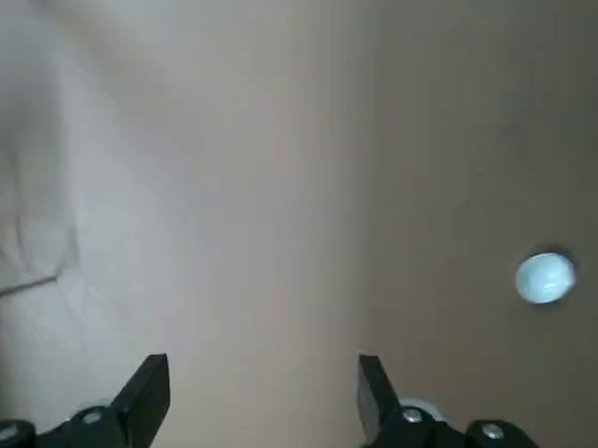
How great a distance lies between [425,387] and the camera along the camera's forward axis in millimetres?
559

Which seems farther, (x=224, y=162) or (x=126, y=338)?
(x=126, y=338)

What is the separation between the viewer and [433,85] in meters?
0.49

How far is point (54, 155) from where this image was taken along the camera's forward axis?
1.674 feet

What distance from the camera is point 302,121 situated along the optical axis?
500 millimetres

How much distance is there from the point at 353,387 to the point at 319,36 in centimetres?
46.6

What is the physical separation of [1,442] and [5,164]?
54.5 centimetres

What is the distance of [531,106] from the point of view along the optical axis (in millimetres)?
495

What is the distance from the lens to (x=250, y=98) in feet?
1.63

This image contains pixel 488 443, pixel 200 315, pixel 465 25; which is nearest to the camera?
pixel 488 443

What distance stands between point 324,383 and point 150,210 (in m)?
0.34

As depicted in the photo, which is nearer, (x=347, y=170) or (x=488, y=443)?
(x=488, y=443)

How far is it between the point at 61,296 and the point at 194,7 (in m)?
0.42

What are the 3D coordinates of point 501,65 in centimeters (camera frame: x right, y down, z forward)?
(24.4, -19.2, 48.7)

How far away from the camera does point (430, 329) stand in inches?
21.44

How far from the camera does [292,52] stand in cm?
48.7

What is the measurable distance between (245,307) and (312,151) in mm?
227

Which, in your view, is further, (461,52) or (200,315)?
(200,315)

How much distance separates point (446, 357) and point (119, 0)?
62.5cm

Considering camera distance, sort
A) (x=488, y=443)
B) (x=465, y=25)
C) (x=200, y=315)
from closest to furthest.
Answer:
(x=488, y=443), (x=465, y=25), (x=200, y=315)

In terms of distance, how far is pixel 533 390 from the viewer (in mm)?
558

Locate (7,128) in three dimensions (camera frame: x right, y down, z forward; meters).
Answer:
(-0.378, -0.124, 0.505)

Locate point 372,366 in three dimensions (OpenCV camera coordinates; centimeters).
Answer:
(2.4, 4.6, 13.0)
